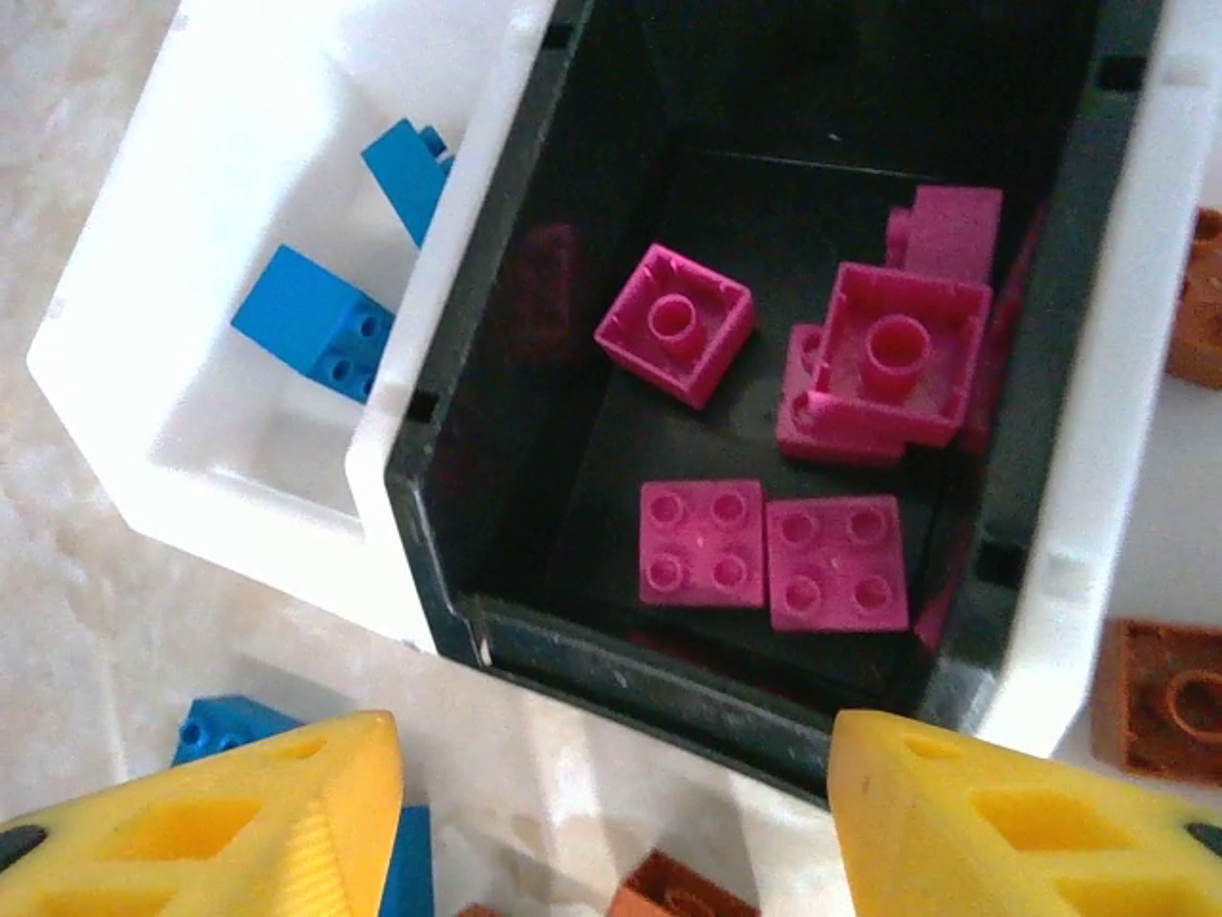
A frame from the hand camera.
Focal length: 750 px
Input: Let's figure out how wide the magenta brick near 837,577 is. Report lengths in cm. Number only.
Output: 3.0
Input: In three-dimensional space, how far apart are the blue lego near 308,316 and the pink lego near 680,319 (cm)? Number only.
Output: 11.6
